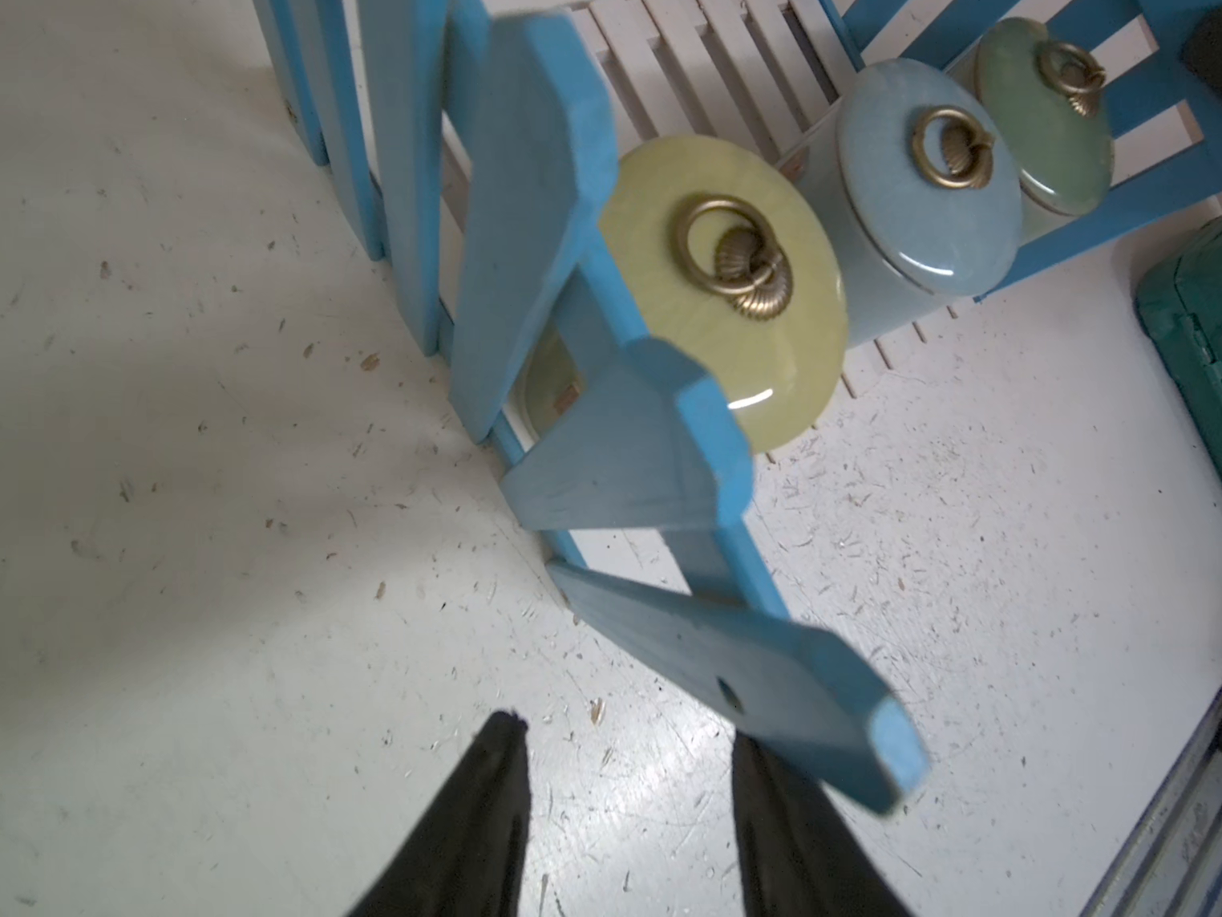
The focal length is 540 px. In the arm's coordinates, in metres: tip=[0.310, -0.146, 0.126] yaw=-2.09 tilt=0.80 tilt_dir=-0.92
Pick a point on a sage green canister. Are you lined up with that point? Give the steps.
Sage green canister: at (1037, 83)
Where the gripper would land if lowered vertically: (516, 654)
Gap right in the image ≈ 0.165 m
Gap up in the image ≈ 0.195 m
Image right, in the arm's axes = (cos(yaw), sin(yaw)) = (cos(-2.09), sin(-2.09)) = (-0.496, -0.868)
Image up, in the arm's axes = (-sin(yaw), cos(yaw)) = (0.868, -0.496)
Move = gap right · image right + gap up · image up = 0.165 · (-0.496, -0.868) + 0.195 · (0.868, -0.496) = (0.087, -0.240) m
New position = tip + move = (0.310, -0.146) + (0.087, -0.240) = (0.397, -0.386) m
Length of the move = √(0.087² + (-0.240)²) = 0.255 m
Lined up (within 0.02 m)? 0.255 ≥ 0.02, so no
